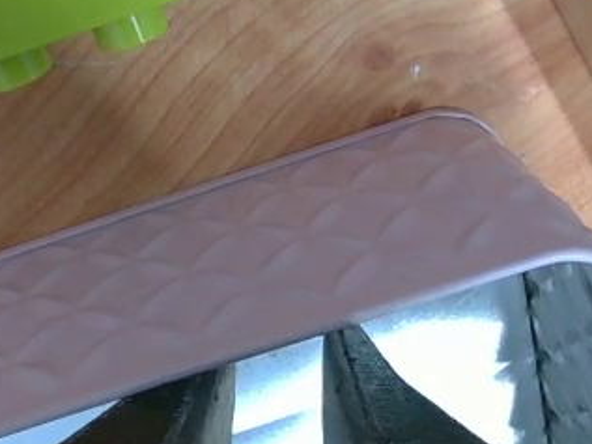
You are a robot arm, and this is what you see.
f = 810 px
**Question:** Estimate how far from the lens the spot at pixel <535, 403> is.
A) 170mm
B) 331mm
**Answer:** A) 170mm

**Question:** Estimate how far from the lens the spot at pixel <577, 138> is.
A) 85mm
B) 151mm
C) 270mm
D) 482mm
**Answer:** B) 151mm

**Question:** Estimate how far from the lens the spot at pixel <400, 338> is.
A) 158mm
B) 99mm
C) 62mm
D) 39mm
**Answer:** A) 158mm

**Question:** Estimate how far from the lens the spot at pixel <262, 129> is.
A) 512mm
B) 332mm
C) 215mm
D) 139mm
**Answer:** D) 139mm

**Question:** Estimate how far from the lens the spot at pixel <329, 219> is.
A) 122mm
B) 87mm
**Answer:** A) 122mm

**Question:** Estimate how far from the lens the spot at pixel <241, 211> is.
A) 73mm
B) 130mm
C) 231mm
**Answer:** B) 130mm

